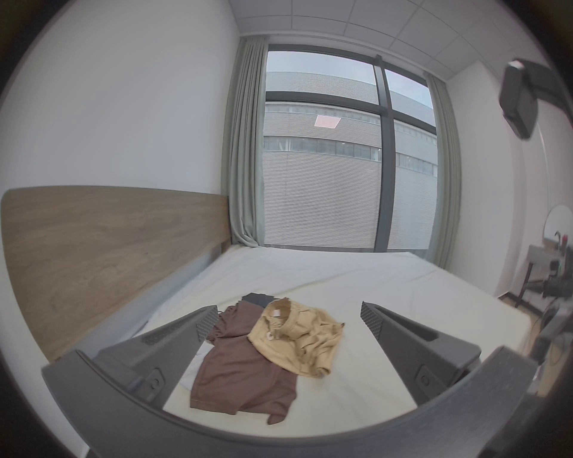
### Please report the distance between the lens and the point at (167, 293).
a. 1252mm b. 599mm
b

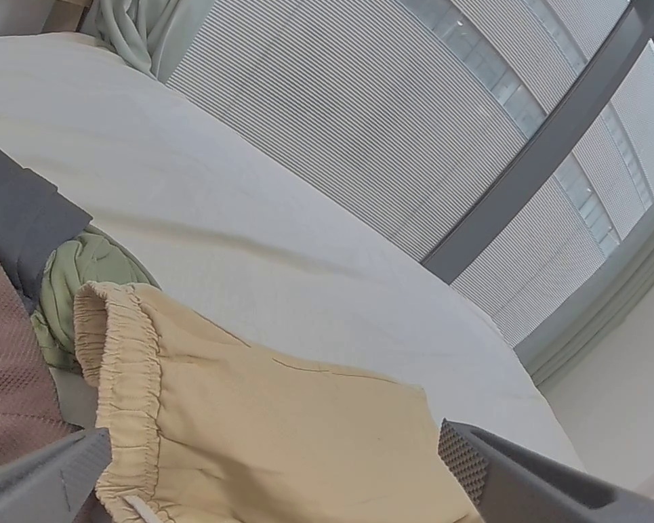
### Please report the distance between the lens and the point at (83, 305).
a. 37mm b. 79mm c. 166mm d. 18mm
c

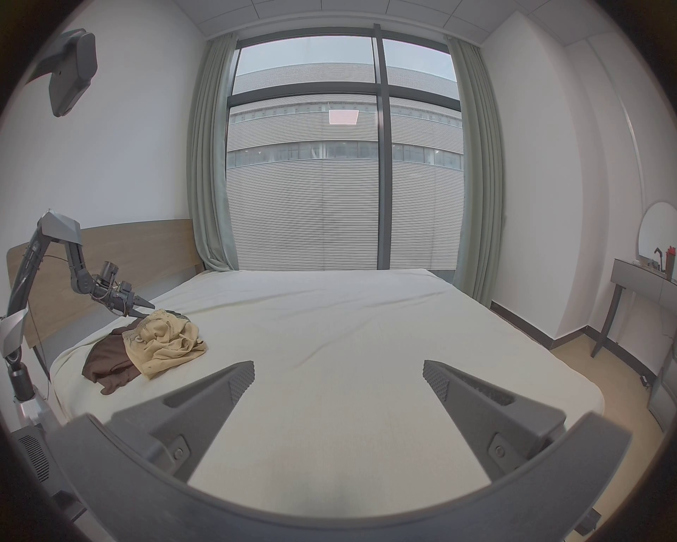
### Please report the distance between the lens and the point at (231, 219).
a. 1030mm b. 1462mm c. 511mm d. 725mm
b

